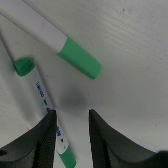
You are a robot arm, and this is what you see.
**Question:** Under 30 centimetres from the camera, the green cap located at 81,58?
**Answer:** yes

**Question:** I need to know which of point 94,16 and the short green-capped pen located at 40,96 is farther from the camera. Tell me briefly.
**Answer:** The short green-capped pen located at 40,96 sits farther back.

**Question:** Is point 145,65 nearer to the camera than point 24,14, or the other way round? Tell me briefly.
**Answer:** Point 24,14 sits closer.

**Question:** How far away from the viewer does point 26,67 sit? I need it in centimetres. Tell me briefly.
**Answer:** 12.7 centimetres from the camera.

